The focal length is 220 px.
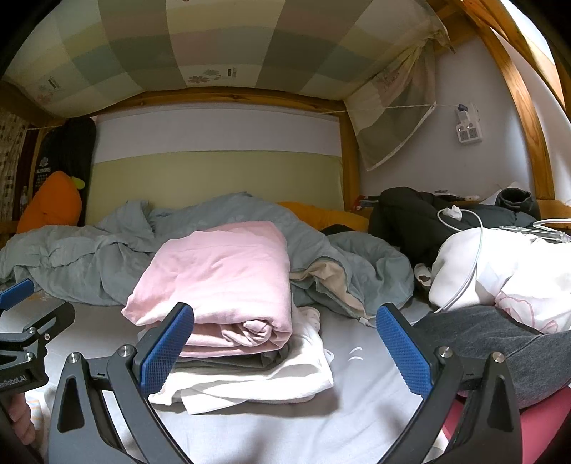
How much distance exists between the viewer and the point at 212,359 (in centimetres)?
17.1

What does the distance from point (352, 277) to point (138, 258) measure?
534mm

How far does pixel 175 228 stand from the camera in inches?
29.83

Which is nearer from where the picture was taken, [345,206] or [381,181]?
[381,181]

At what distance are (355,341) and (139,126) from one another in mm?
1270

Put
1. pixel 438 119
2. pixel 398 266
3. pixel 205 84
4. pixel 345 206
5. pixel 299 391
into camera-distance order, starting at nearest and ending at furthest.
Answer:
pixel 299 391
pixel 398 266
pixel 438 119
pixel 205 84
pixel 345 206

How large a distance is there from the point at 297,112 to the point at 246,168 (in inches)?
17.83

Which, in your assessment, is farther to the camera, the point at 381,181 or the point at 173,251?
the point at 381,181

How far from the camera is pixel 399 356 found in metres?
0.075

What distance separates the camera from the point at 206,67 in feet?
2.109

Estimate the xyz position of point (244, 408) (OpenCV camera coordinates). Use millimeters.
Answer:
(-40, 168, 169)

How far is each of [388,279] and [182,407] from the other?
419 millimetres

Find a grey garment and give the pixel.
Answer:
(499, 342)

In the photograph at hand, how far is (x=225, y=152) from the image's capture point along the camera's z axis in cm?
99.4

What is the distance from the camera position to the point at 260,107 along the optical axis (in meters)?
1.019

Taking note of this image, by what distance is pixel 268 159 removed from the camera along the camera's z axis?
105.9 centimetres

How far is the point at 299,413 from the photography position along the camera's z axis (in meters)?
0.164

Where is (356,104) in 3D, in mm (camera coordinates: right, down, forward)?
(378, -713, 940)
